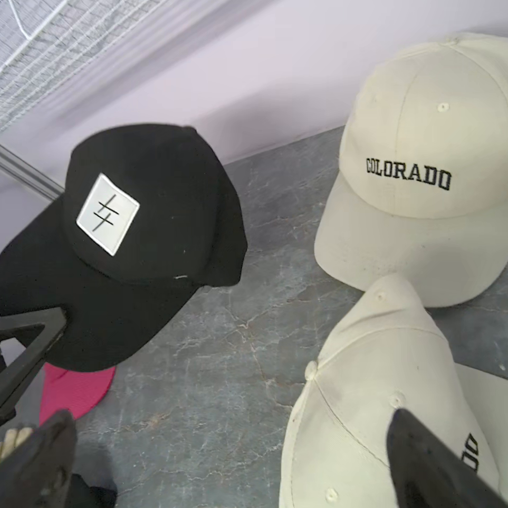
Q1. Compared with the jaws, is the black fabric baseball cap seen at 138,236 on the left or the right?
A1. left

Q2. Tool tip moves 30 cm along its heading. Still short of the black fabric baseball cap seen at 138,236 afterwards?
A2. nope

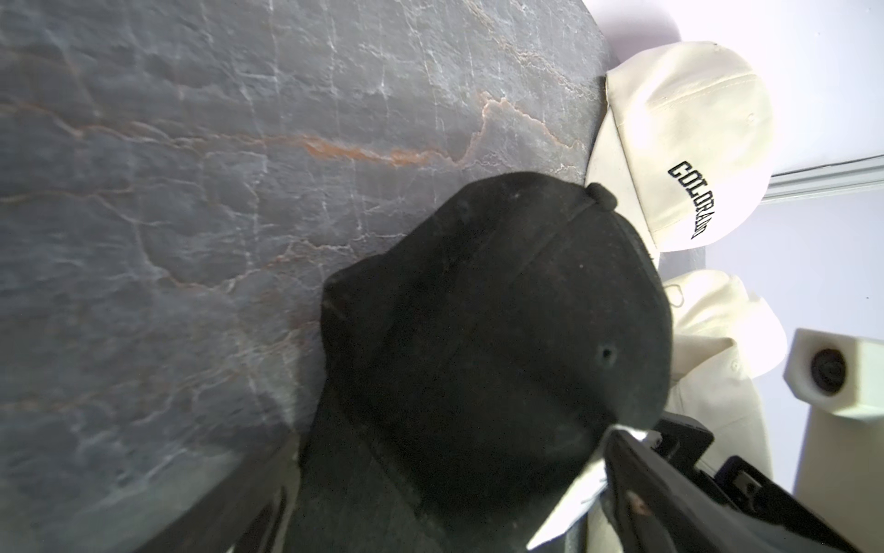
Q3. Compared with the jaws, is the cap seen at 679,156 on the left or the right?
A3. right

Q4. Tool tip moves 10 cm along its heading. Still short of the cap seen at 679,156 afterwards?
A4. yep

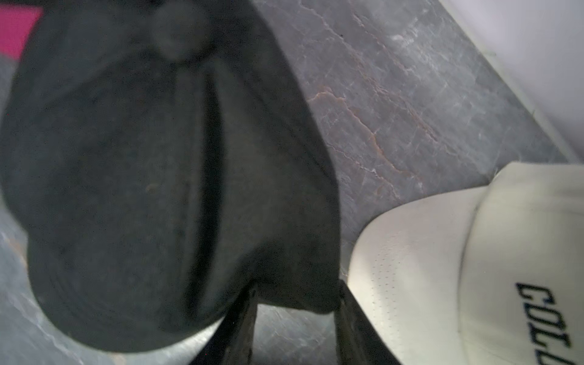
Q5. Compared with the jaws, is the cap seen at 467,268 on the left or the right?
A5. right

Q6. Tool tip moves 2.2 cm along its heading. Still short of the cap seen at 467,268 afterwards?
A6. yep

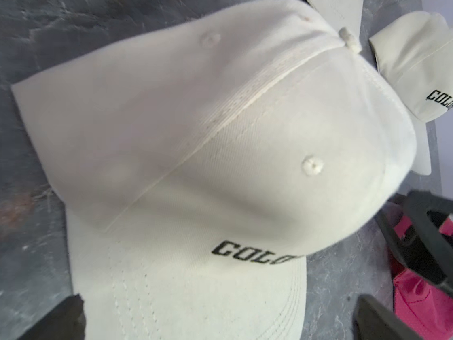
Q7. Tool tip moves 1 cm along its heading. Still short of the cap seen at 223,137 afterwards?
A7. yep

